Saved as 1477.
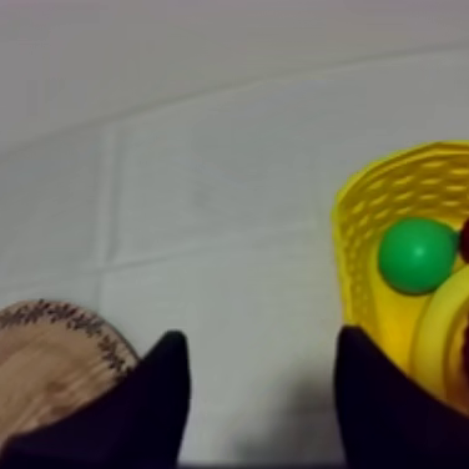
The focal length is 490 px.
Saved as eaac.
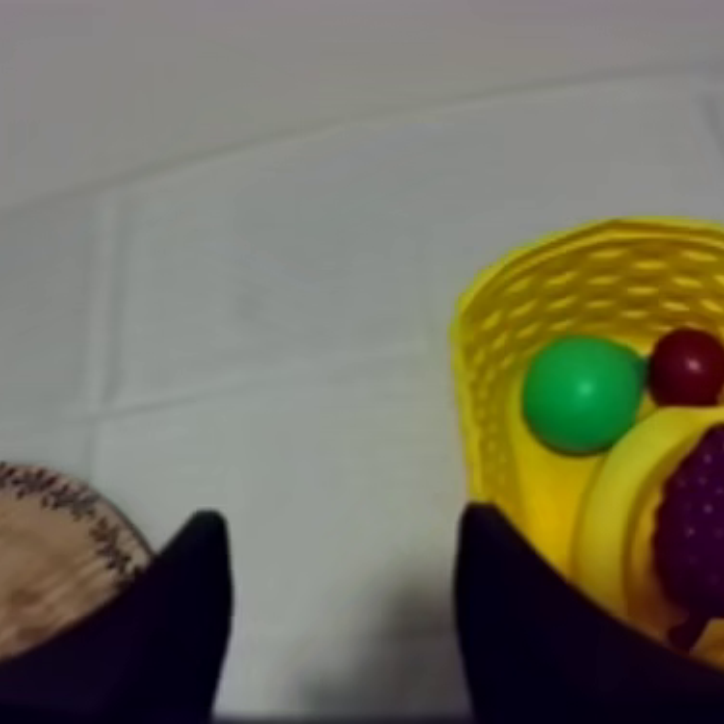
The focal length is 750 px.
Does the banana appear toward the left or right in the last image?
Right
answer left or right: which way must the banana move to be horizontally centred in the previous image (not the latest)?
Left
